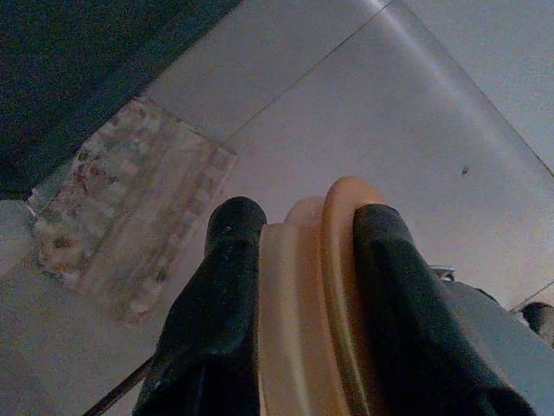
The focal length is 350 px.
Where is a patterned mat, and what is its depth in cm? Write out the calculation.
Pixel: (130, 209)
Edge pixels: (70, 287), (177, 120)
Span in pixels = √((177 - 70)² + (287 - 120)²) = 198 px
Physical span ≈ 42.3 cm
Distance = focal length × physical span / span in pixels = 350 × 42.3 / 198 = 74.8 cm
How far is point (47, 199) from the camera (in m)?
0.75
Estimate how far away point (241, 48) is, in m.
0.70
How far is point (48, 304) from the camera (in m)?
0.76
